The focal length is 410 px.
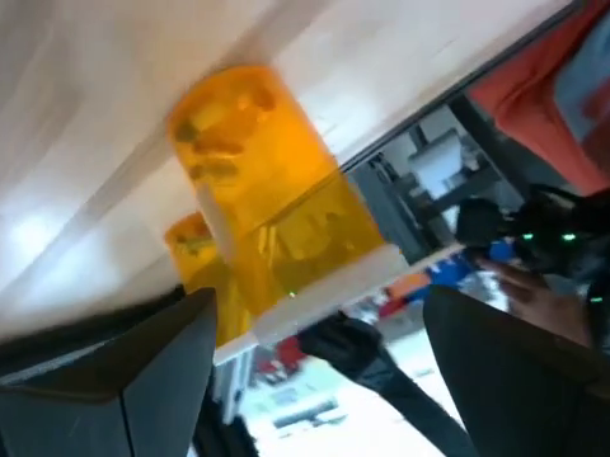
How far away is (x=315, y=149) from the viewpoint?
106 millimetres

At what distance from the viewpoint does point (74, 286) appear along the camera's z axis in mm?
198

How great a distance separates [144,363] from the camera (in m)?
0.06

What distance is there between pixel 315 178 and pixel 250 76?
31 mm

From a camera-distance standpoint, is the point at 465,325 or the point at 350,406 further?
the point at 350,406

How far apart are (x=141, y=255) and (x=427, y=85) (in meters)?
0.17

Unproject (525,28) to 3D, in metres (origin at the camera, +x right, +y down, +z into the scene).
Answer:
(0.102, -0.093, 0.196)

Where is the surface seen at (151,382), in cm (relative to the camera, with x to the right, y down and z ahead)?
(-2.5, 2.5, 6.6)

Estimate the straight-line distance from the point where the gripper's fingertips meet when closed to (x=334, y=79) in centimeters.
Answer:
7.8

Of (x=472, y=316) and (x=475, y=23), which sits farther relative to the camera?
(x=475, y=23)

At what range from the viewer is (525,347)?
7.0cm

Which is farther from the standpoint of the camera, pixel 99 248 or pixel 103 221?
pixel 99 248

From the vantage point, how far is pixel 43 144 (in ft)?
0.30

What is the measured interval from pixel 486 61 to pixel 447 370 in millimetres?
174

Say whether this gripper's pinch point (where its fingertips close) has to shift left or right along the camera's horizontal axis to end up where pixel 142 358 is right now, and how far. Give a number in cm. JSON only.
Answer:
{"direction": "left", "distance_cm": 3.0}

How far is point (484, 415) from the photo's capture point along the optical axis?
8.0 cm

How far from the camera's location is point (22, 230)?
121mm

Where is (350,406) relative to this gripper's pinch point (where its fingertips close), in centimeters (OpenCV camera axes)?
(16.8, 67.1, 148.5)

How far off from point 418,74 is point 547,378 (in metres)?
0.15

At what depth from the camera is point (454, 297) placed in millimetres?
96

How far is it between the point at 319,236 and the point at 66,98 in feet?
0.21

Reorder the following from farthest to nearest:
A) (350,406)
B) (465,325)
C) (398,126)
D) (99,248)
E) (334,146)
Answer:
1. (350,406)
2. (398,126)
3. (334,146)
4. (99,248)
5. (465,325)

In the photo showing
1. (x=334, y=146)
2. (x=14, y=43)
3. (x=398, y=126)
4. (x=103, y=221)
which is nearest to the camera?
(x=14, y=43)

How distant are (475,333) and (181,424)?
0.199ft

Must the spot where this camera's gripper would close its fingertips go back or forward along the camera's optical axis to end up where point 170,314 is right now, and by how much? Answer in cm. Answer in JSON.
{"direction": "back", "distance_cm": 2.4}

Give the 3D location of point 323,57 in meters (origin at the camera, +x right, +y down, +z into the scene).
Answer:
(0.005, -0.051, 0.124)

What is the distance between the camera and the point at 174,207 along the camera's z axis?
6.82 inches
